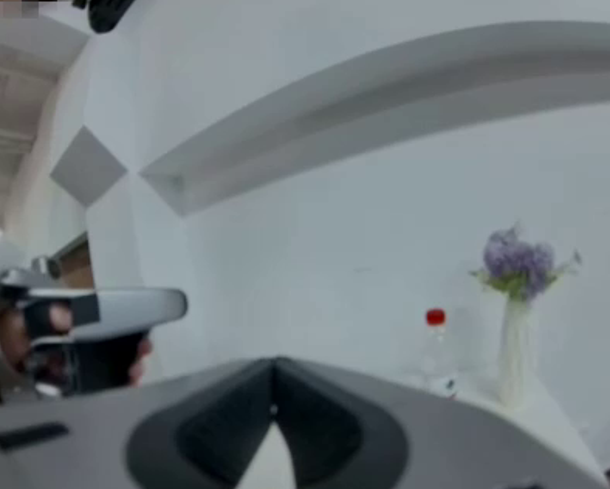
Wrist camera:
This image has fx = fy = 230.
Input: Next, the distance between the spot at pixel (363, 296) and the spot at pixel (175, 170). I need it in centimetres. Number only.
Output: 70.9
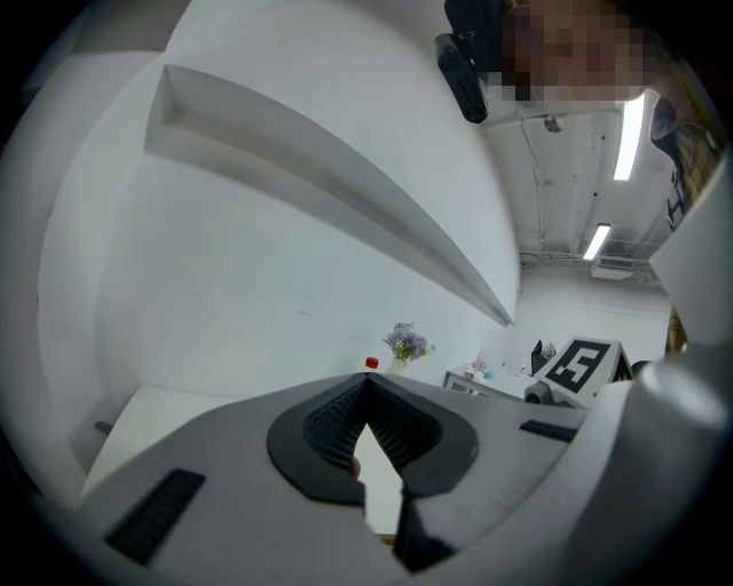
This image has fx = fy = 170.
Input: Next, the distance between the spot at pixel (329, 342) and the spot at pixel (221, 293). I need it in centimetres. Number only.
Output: 34.7
